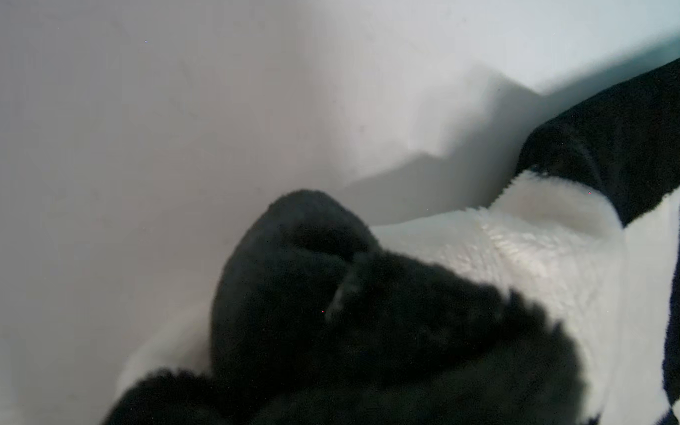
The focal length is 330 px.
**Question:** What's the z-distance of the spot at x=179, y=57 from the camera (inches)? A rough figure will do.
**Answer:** 3 inches

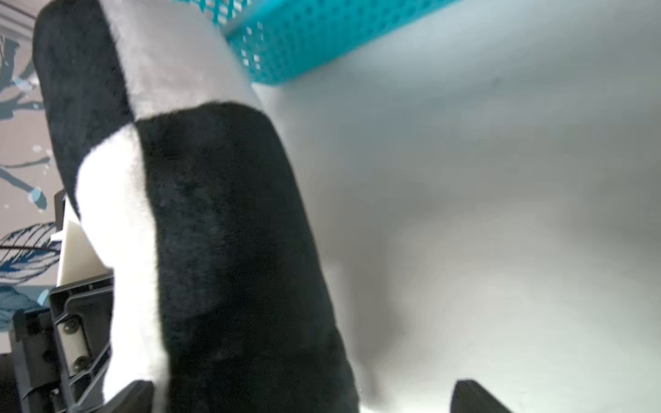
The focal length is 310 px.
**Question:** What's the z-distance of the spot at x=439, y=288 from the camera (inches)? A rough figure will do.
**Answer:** 8 inches

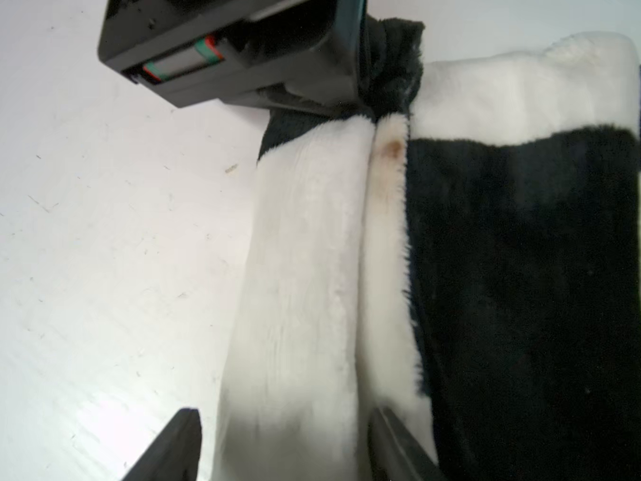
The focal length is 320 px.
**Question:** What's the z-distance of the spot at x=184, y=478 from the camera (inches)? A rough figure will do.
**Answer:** 3 inches

